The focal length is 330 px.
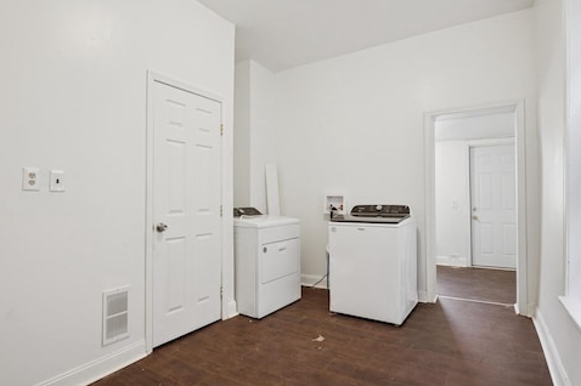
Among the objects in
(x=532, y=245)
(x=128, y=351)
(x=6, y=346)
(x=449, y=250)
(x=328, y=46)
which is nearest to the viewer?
(x=6, y=346)

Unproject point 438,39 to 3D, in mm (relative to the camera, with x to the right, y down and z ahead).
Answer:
(1527, -1585, 3478)

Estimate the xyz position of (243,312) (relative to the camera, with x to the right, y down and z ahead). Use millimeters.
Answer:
(-444, 1138, 3092)

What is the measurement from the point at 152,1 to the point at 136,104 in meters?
0.82

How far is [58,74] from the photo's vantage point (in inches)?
75.2

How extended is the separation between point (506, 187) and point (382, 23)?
12.1ft

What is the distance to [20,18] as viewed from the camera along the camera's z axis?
1.76 meters

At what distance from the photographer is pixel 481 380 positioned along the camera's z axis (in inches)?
76.8

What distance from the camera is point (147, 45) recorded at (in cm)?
242

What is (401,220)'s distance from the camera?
3.05 m

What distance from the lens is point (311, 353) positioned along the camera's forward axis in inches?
91.1

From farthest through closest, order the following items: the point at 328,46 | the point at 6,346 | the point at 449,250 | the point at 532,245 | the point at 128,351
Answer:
1. the point at 449,250
2. the point at 328,46
3. the point at 532,245
4. the point at 128,351
5. the point at 6,346

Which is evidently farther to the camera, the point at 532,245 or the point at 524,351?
the point at 532,245

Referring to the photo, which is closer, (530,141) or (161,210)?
(161,210)

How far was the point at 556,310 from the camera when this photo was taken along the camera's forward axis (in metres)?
2.07

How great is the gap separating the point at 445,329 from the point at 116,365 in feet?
8.23

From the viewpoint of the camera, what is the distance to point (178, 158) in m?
2.63

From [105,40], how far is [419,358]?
2977 mm

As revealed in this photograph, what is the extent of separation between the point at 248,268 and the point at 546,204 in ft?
8.11

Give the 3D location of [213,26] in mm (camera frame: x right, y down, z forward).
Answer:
(-699, -1508, 3023)

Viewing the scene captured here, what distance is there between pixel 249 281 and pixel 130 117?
172 centimetres

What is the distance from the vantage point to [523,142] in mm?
3067

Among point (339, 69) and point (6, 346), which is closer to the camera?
point (6, 346)
